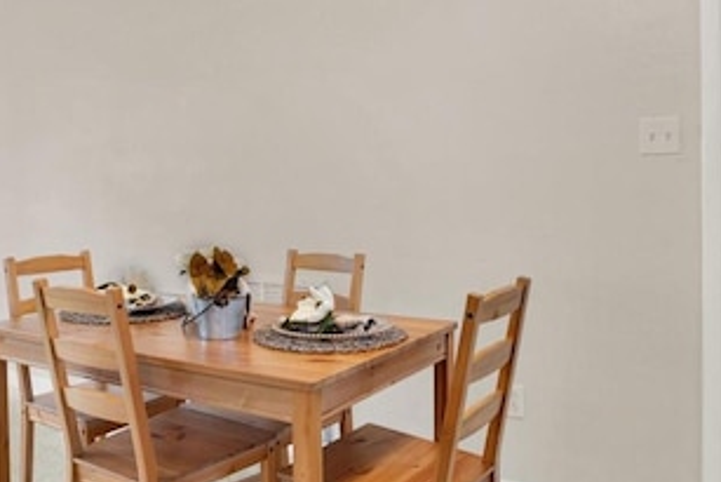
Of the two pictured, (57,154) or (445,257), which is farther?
(57,154)

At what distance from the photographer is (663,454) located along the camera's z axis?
246 centimetres

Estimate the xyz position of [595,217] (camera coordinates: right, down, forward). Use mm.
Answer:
(782, -84, 2507)

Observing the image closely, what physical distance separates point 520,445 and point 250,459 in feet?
3.74

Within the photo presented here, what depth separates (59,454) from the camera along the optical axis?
3291 mm

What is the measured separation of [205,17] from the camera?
3.34 meters

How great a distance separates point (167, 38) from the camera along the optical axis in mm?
3480

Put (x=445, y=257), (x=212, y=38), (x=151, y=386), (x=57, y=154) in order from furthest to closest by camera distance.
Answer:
(x=57, y=154)
(x=212, y=38)
(x=445, y=257)
(x=151, y=386)

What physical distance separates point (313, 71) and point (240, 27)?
18.2 inches

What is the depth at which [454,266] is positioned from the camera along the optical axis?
9.11ft

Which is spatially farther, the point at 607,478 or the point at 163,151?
the point at 163,151

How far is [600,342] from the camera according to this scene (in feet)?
8.30

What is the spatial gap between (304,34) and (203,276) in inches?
57.9

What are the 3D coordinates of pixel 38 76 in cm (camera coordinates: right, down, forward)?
(-181, -93, 405)

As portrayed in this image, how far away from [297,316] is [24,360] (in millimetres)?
808

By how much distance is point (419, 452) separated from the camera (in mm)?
1944

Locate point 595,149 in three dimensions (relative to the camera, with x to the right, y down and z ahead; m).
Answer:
(0.78, -0.31, 2.49)

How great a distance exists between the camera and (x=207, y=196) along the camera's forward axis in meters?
3.40

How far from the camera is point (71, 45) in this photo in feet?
12.7

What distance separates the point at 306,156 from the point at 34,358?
4.62ft

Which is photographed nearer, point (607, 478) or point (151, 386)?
point (151, 386)

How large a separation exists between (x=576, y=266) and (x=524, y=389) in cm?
48

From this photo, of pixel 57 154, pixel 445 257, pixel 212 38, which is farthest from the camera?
pixel 57 154
